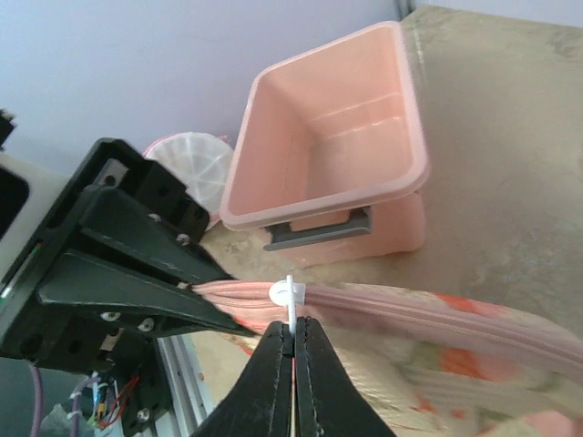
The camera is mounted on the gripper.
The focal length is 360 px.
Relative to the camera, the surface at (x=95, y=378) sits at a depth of 51.3 centimeters.
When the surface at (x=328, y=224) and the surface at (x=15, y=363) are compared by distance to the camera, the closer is the surface at (x=328, y=224).
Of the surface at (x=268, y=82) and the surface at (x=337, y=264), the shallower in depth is the surface at (x=337, y=264).
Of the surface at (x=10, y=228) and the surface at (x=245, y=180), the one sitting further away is the surface at (x=245, y=180).
